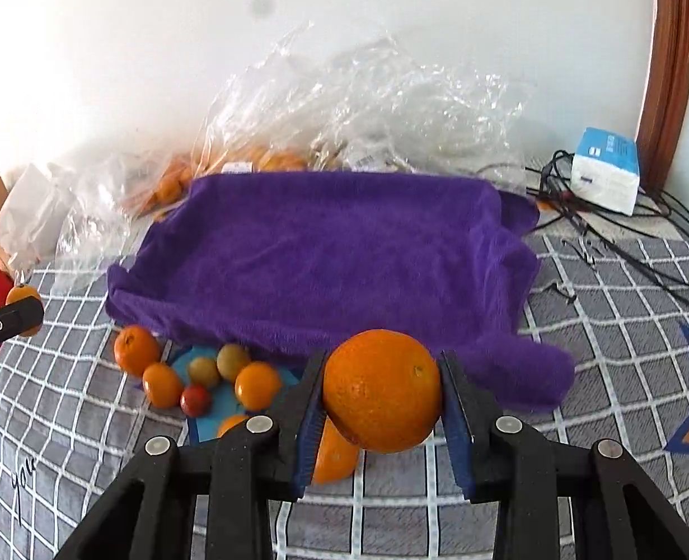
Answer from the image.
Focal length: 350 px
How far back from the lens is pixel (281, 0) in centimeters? 34.7
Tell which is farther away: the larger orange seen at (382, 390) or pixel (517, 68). pixel (517, 68)
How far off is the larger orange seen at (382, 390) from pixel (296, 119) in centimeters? 42.0
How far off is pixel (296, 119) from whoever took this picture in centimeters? 42.4
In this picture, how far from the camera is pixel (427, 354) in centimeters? 10.2
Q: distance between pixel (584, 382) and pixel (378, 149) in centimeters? 31.5
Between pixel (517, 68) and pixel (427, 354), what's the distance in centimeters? 46.3
